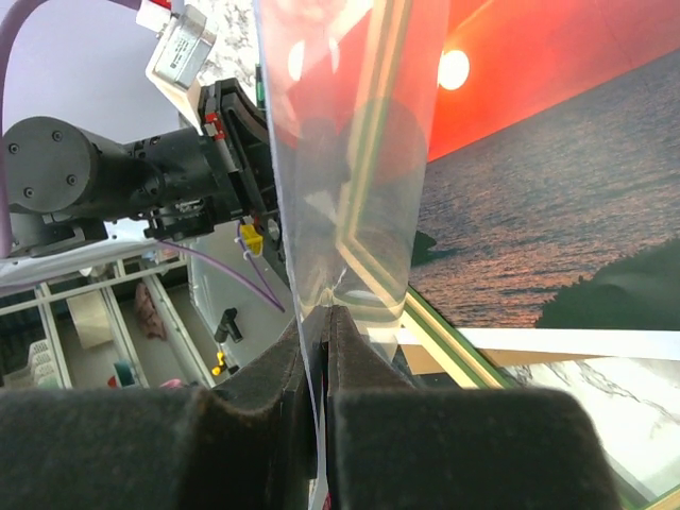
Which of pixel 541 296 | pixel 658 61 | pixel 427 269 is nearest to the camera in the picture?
pixel 658 61

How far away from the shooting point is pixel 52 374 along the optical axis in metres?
2.217

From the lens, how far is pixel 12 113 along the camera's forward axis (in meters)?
0.634

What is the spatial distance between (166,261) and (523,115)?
2703mm

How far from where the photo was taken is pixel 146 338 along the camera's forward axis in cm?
274.8

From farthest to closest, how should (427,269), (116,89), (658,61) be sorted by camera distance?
(116,89) → (427,269) → (658,61)

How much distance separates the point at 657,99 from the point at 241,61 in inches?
18.35

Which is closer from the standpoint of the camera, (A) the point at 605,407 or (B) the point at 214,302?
(A) the point at 605,407

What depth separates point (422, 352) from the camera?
15.34 inches

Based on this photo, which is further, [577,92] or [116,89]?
[116,89]

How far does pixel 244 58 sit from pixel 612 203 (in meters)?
0.454

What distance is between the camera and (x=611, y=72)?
0.208 metres

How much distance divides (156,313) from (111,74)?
7.753 feet

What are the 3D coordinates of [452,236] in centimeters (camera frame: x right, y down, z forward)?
(8.4, -1.6, 32.2)

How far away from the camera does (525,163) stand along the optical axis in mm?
258

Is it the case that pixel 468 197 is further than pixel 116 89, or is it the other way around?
pixel 116 89

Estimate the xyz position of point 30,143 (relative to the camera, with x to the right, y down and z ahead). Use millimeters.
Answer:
(-188, -68, 248)

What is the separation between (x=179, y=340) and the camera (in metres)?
2.529

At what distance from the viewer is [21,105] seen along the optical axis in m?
0.635

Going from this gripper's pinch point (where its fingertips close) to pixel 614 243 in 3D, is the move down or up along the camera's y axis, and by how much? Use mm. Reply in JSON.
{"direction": "up", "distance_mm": 27}

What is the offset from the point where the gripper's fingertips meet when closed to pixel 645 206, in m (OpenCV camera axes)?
(0.162, -0.046, 0.063)

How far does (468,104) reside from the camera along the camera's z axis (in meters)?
0.280

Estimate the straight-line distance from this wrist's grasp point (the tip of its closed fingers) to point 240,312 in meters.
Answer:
0.695

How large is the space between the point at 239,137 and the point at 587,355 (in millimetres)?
280

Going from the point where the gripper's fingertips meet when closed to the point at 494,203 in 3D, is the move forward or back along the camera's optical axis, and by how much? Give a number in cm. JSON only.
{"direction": "forward", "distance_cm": 13.5}

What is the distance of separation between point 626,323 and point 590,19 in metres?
0.165

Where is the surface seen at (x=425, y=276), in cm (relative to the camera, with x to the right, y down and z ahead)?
(7.1, 1.7, 35.9)
